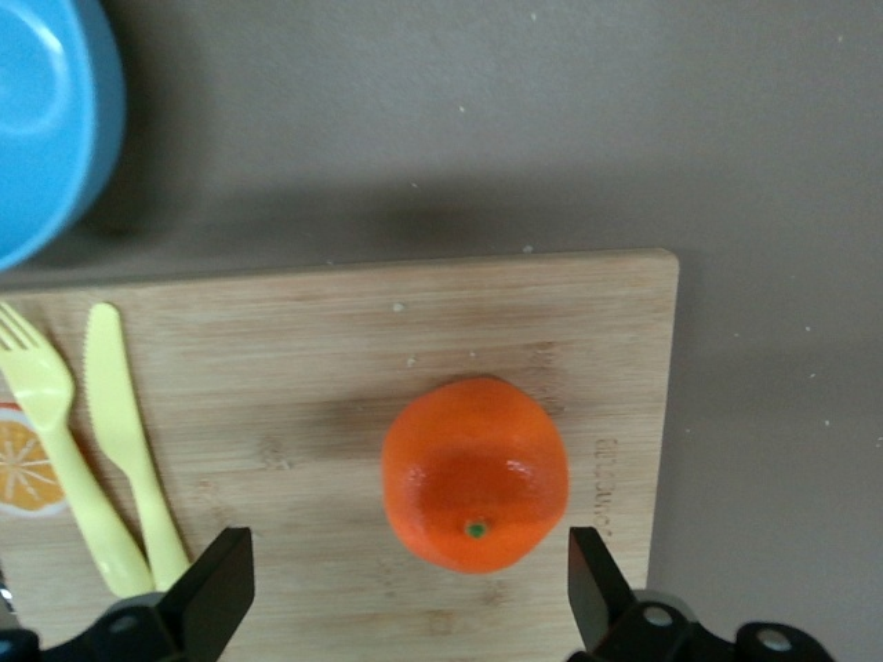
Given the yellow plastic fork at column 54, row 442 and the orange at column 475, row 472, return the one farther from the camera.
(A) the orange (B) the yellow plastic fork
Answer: B
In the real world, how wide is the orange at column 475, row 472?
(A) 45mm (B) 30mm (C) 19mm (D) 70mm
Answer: D
